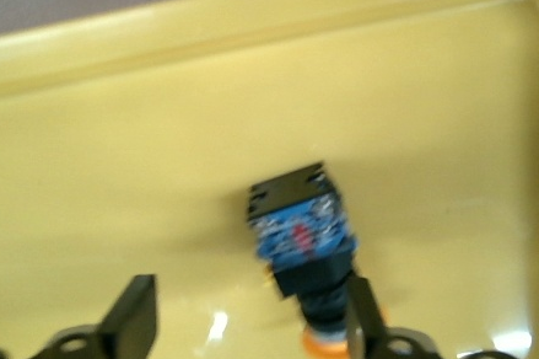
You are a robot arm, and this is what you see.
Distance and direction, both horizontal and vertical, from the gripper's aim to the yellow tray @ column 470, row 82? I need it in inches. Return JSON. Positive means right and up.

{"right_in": 3.3, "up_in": 2.9}

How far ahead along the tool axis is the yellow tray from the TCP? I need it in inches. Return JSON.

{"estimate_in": 1.2}

